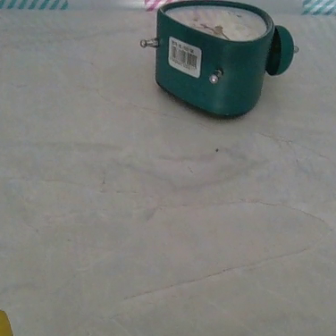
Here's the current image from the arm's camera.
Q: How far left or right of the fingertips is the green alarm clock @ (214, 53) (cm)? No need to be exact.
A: For the green alarm clock @ (214, 53): 2 cm right.
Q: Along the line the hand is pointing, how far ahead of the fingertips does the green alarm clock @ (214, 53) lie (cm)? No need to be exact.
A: I'd say 18 cm.
